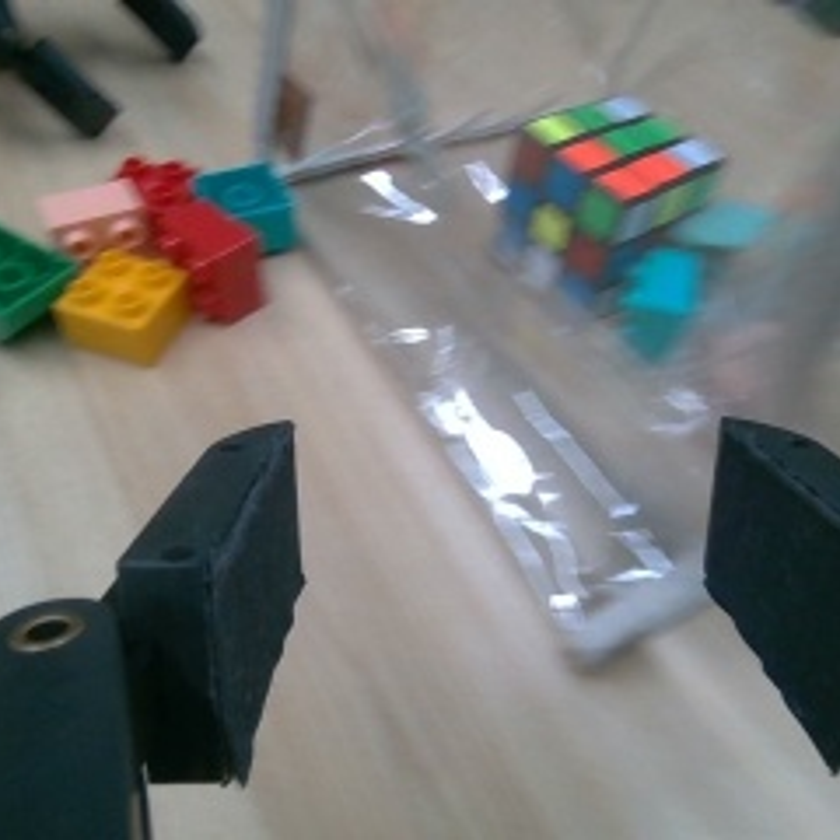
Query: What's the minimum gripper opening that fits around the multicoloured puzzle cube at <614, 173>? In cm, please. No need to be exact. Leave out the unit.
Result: 6
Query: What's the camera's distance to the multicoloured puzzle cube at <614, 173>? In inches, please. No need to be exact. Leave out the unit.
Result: 10
